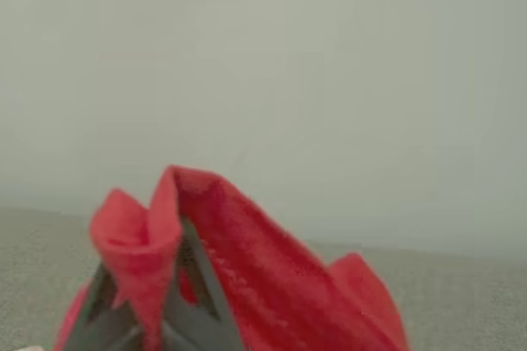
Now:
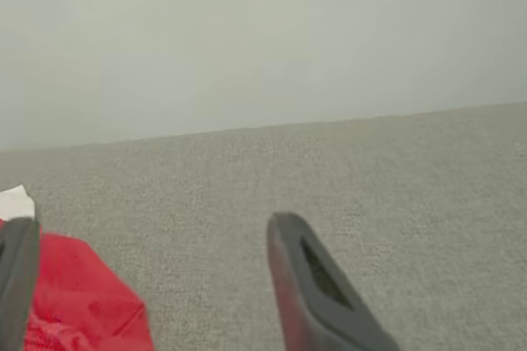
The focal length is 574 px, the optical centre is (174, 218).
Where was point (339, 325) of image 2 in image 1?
on the gripper
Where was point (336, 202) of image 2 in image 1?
out of view
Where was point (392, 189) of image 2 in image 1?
out of view
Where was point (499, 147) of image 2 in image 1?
out of view
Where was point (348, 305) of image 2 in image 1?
on the gripper
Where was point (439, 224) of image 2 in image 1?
out of view
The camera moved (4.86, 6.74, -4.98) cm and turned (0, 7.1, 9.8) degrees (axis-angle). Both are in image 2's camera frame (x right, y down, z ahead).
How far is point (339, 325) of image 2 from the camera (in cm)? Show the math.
Match in image 1: it moves with the camera, so can't triangulate
Depth by eye: about 8.4 cm
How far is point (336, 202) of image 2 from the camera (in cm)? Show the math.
Match in image 1: out of view, so can't triangulate
Depth by eye: about 30.8 cm
